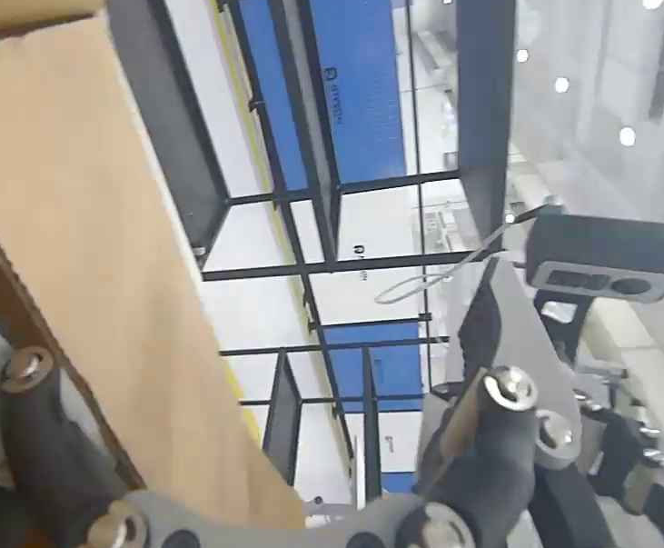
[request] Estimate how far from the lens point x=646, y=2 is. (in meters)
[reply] 3.709 m from the camera.
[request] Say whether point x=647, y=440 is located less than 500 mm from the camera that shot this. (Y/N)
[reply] Y.
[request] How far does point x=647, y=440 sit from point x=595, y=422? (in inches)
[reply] roughly 1.0 in
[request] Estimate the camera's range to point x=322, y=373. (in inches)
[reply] Estimated at 148.1 in.
